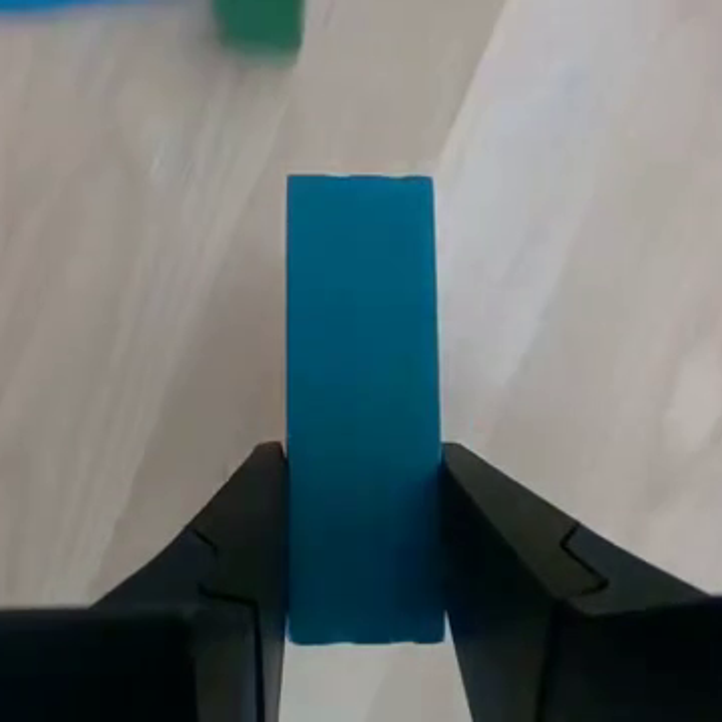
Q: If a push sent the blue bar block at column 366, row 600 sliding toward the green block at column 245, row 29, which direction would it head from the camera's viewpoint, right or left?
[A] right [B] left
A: B
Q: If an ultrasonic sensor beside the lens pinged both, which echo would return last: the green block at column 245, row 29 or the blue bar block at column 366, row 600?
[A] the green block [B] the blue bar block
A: A
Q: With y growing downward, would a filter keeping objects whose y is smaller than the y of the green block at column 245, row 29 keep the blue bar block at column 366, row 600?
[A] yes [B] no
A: B
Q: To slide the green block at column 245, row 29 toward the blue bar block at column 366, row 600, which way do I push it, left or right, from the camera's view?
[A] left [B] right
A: B
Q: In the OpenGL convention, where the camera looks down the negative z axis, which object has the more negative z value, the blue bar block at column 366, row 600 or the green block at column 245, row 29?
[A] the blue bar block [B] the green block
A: B
